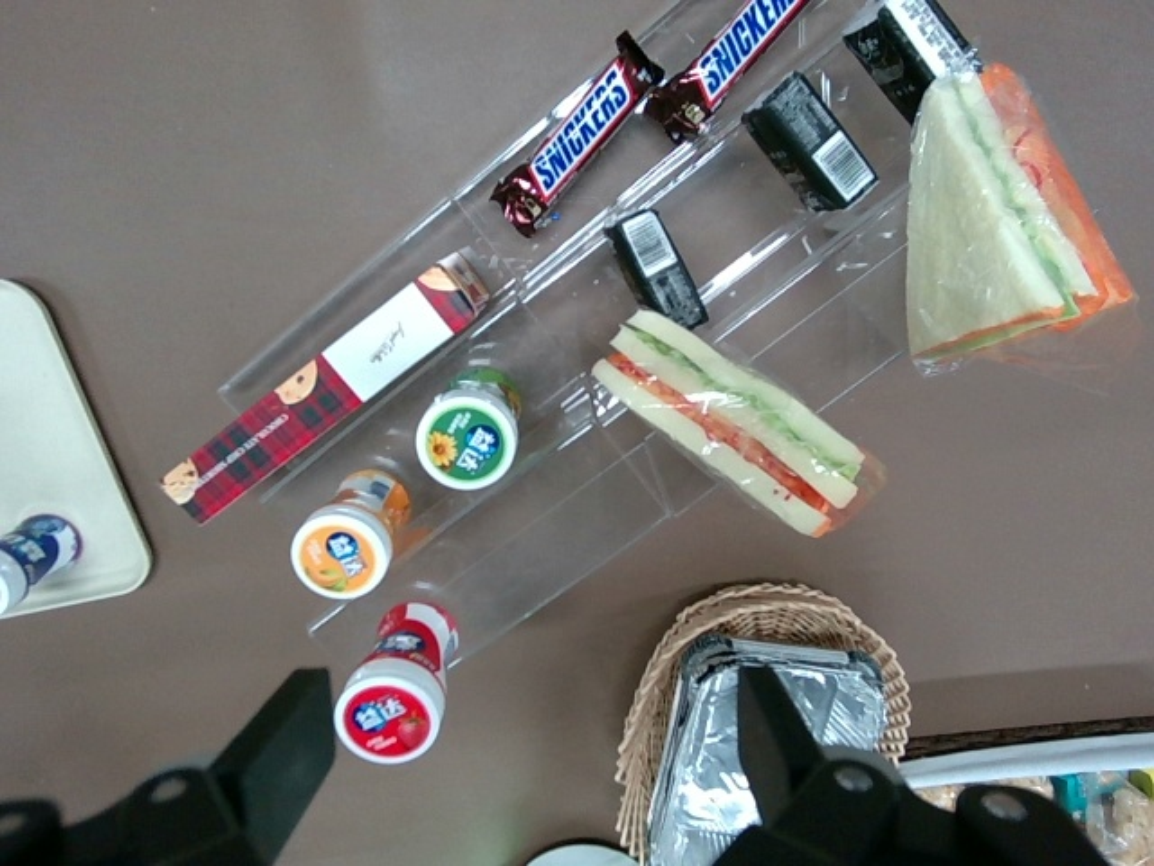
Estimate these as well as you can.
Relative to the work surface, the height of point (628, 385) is seventeen centimetres.
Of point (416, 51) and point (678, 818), point (416, 51) is lower.
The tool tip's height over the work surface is forty centimetres.
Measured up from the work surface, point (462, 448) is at seventeen centimetres.
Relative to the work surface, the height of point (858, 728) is eight centimetres.
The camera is fifty-four centimetres above the work surface.
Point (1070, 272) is twenty-four centimetres above the work surface.
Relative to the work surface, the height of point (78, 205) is zero centimetres.
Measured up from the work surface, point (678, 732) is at seven centimetres.
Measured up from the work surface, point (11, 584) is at eight centimetres.
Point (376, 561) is seventeen centimetres above the work surface.
